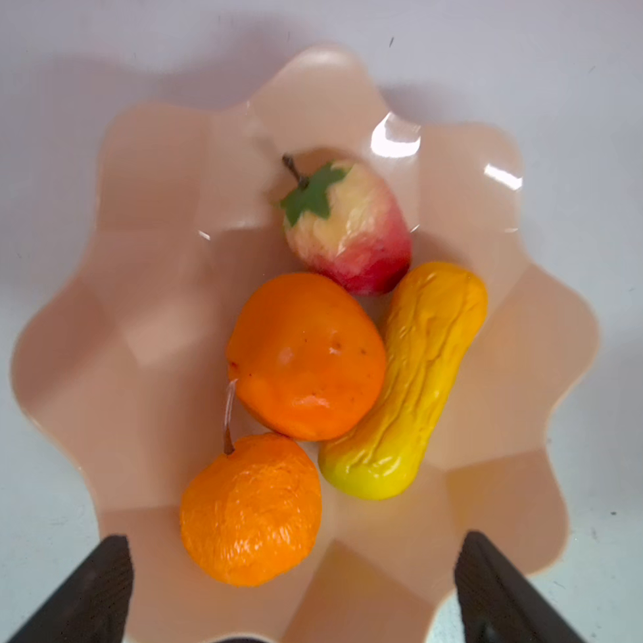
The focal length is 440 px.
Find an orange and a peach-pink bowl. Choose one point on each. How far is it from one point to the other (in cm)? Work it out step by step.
Orange: at (304, 346), depth ≈ 18.2 cm
Peach-pink bowl: at (119, 365), depth ≈ 19.6 cm
Offset across the image ≈ 8.2 cm
Depth offset = 19.6 − 18.2 = 1.4 cm
Total distance = √(offset across the image² + depth offset²) = √(8.2² + 1.4²) = 8.3 cm
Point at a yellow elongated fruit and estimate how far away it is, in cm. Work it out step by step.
Pixel: (369, 461)
Opposite edges: (352, 495), (460, 267)
Apparent span = √((460 − 352)² + (495 − 267)²) = 252 px
Actual span ≈ 11.5 cm
Depth = focal length × actual span / apparent span = 440 × 11.5 / 252 = 20.1 cm
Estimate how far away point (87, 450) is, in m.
0.176
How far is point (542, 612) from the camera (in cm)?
7.1
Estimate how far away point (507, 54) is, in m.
0.317
